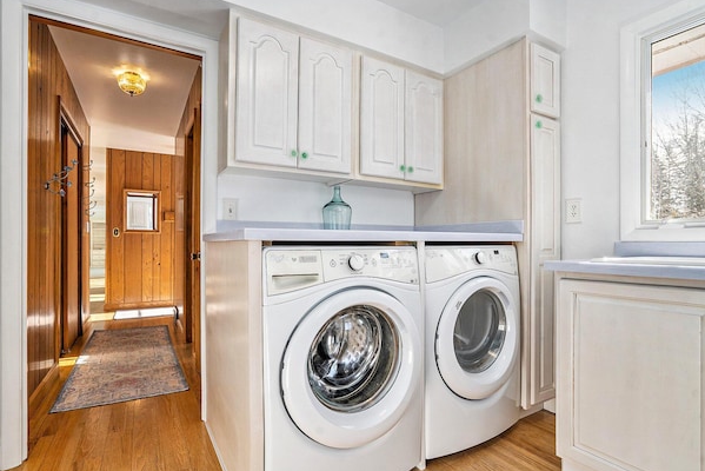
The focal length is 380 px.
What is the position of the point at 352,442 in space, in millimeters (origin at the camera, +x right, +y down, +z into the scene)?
(-1, 704, 1301)

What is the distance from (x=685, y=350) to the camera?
1.19m

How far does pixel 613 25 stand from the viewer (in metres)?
1.95

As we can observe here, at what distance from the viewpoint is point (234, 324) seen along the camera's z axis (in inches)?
54.4

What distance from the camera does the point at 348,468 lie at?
4.38 ft

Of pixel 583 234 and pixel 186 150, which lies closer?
pixel 583 234

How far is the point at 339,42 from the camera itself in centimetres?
203

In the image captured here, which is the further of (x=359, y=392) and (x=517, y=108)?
(x=517, y=108)

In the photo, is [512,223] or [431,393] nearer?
[431,393]

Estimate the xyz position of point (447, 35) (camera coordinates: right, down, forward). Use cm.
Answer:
(59, -123, 237)

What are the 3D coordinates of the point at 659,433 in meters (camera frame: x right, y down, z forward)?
(0.99, 0.64, 1.25)

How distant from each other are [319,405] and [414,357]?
407 millimetres

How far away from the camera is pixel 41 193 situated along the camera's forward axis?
2195mm

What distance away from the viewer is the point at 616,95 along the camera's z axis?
194cm

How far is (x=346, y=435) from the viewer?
128 centimetres

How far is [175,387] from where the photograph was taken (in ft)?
7.98

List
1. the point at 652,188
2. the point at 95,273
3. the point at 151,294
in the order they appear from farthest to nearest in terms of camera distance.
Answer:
the point at 95,273, the point at 151,294, the point at 652,188

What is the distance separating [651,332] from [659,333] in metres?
0.02

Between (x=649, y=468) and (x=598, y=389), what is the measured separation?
0.85ft

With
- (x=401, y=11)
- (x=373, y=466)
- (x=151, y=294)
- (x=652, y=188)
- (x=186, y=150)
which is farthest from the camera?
(x=151, y=294)

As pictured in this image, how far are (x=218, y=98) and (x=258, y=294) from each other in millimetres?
1317

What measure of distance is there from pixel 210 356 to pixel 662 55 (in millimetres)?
2629

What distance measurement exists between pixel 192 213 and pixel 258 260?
7.37ft
